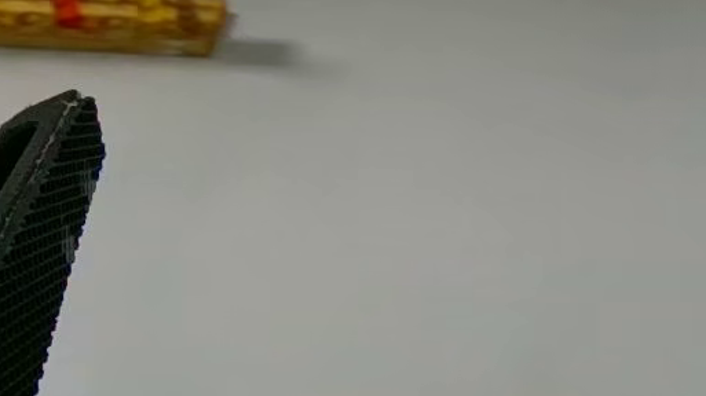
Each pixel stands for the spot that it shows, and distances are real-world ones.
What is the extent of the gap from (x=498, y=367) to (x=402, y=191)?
130mm

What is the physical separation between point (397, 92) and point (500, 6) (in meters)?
0.139

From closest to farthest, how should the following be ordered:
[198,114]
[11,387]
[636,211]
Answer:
[11,387] < [636,211] < [198,114]

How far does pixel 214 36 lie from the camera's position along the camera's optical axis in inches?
24.01

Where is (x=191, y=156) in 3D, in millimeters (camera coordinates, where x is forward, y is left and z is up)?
(530, 95, 25)

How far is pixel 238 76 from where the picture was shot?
0.592m

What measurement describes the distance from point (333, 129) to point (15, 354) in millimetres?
457

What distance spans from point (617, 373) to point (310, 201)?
0.187 meters

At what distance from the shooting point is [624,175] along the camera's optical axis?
1.704 ft

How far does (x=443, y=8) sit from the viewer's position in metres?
0.659

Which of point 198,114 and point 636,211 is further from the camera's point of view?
point 198,114

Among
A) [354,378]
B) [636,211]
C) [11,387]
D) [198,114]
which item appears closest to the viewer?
[11,387]

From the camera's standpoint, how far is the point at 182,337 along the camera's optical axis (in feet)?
1.406

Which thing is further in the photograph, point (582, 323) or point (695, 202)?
point (695, 202)

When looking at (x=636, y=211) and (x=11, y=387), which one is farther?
(x=636, y=211)

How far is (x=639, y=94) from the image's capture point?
58.2 cm

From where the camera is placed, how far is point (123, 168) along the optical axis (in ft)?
1.711

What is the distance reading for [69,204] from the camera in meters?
0.112

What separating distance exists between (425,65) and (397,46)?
0.030 meters

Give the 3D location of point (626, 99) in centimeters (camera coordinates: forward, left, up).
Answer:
(57.7, -17.8, 6.4)

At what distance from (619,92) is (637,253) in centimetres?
14.9

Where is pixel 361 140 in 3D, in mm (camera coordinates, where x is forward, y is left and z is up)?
(542, -5, 35)

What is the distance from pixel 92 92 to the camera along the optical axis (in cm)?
57.6
